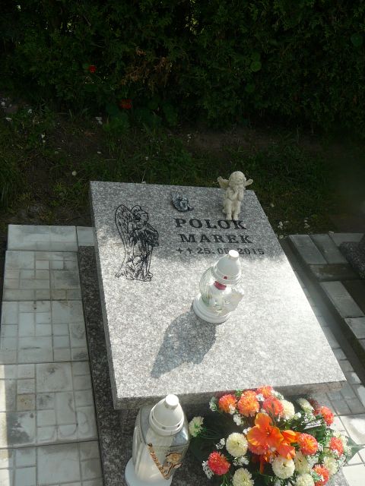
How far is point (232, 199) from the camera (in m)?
1.667
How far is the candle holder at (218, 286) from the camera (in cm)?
134.1
